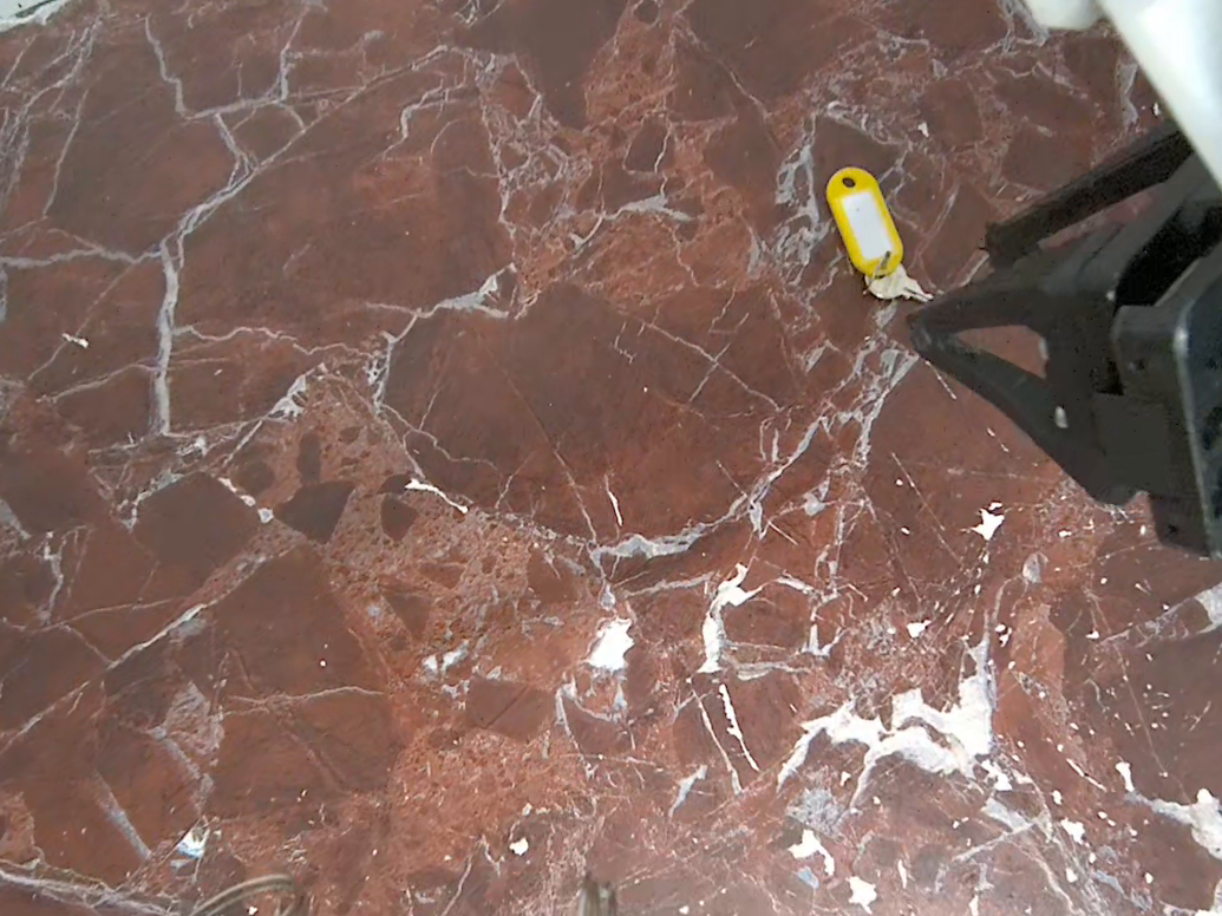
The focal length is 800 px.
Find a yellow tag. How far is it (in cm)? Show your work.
Position in the image: (857, 204)
Endpoints: (843, 168), (885, 275)
Span in pixels = √((885 - 843)² + (275 - 168)²) = 115 px
Real span ≈ 5.0 cm
Depth = focal length × real span / span in pixels = 800 × 5.0 / 115 = 34.8 cm
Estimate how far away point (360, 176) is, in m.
0.351
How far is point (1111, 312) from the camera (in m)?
0.172
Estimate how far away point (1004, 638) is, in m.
0.310
